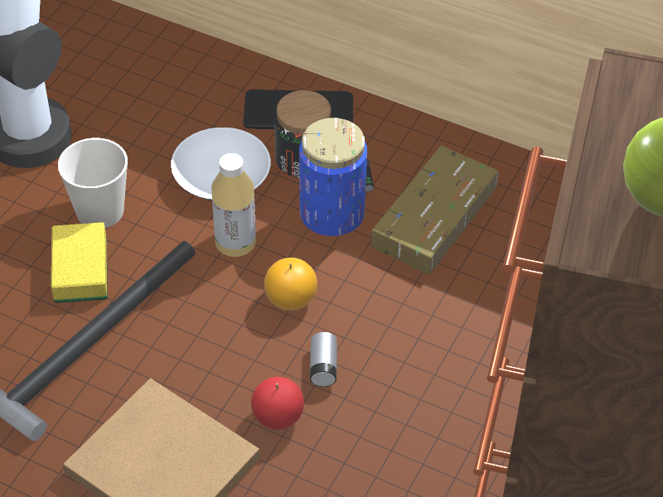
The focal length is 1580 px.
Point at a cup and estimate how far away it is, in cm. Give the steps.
Position in the image: (95, 171)
Edges: (88, 223), (94, 138)
Apparent size = sqrt((94 - 88)^2 + (223 - 138)^2) = 85 px
Actual size: about 11.4 cm
Distance from the camera = focal length * actual size / apparent size = 1580 * 11.4 / 85 = 211.9 cm
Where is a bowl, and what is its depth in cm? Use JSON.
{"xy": [206, 153], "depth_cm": 220.2}
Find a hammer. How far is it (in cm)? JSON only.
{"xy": [84, 342], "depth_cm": 196.7}
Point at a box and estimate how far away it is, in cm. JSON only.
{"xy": [161, 451], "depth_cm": 186.4}
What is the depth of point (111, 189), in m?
2.054
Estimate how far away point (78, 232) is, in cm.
206.9
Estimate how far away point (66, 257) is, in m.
2.041
